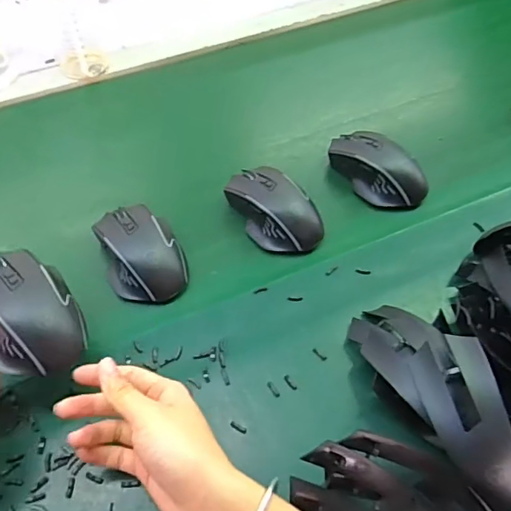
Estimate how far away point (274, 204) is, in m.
0.496
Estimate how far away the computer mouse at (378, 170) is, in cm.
54.6
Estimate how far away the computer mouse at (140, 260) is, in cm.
48.4
